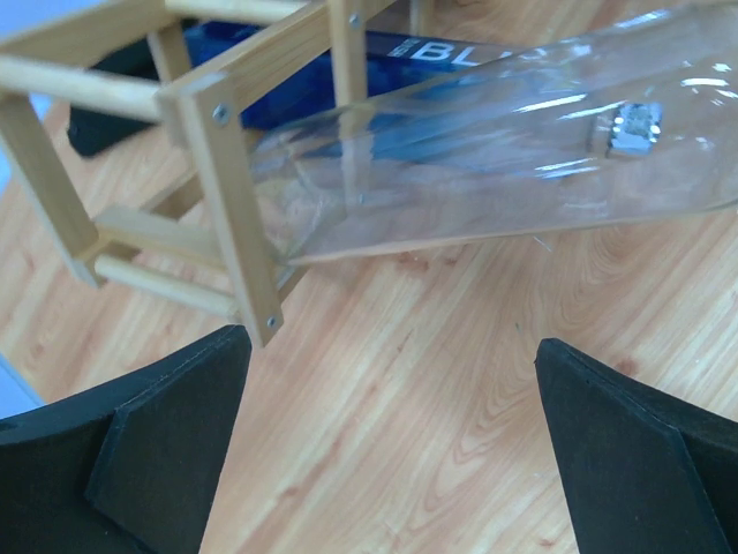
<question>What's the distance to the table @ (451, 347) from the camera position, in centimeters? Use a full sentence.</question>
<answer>The distance from the camera to the table @ (451, 347) is 36.8 cm.</answer>
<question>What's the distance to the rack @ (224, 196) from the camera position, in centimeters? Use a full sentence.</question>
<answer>The distance from the camera to the rack @ (224, 196) is 19.0 cm.</answer>
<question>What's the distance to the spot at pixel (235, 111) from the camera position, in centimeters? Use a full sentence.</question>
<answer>The distance from the camera to the spot at pixel (235, 111) is 18.3 cm.</answer>
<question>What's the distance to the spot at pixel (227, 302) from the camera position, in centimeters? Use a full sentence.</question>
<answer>The distance from the camera to the spot at pixel (227, 302) is 24.5 cm.</answer>
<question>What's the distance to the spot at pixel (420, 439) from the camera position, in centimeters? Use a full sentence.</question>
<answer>The distance from the camera to the spot at pixel (420, 439) is 37.0 cm.</answer>
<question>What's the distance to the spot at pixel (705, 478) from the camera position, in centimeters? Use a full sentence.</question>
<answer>The distance from the camera to the spot at pixel (705, 478) is 6.6 cm.</answer>
